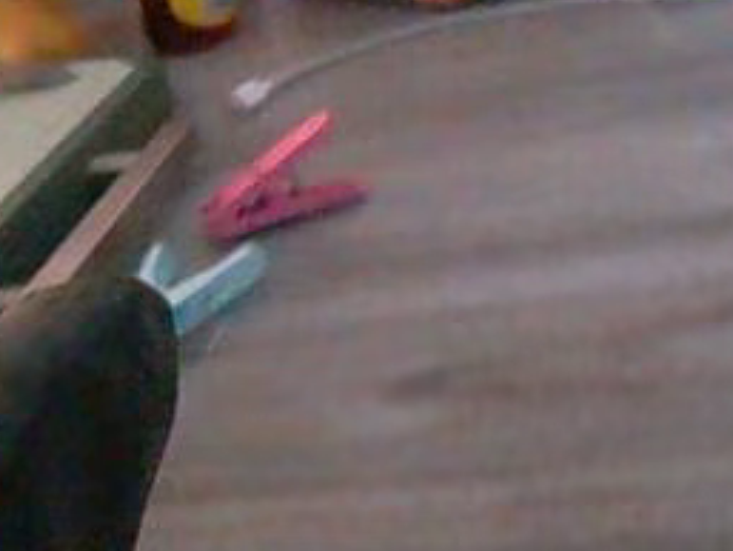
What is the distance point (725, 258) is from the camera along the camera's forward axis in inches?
11.77

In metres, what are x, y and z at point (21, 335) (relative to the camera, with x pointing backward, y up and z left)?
(-0.083, -0.004, 0.024)

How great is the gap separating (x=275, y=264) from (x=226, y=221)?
0.075ft

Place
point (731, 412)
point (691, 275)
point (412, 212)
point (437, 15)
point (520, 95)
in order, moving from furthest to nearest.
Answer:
point (437, 15) > point (520, 95) > point (412, 212) > point (691, 275) > point (731, 412)

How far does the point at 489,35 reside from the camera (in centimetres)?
48.4

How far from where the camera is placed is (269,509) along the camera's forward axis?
0.808 ft

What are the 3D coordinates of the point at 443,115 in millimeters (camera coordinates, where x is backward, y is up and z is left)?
(-417, 57, -28)

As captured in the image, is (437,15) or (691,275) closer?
(691,275)

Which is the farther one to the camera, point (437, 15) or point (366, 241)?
point (437, 15)

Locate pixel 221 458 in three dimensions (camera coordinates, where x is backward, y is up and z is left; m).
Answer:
(-0.265, -0.041, 0.032)

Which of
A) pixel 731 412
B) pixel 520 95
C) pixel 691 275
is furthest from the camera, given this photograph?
pixel 520 95

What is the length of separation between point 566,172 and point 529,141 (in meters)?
0.03

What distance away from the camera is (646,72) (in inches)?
16.54

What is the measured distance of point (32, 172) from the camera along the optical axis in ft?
1.26

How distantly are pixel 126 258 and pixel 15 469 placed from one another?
0.28m

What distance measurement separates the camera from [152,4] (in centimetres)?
52.2

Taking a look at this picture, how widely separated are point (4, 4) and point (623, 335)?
1.095 feet

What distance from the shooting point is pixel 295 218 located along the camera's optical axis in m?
0.36

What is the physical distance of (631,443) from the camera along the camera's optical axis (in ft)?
0.80

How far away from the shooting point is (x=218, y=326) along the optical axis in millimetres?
316

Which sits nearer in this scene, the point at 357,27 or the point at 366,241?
the point at 366,241

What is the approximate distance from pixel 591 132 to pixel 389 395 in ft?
0.49

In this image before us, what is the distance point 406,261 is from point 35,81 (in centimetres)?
20.7
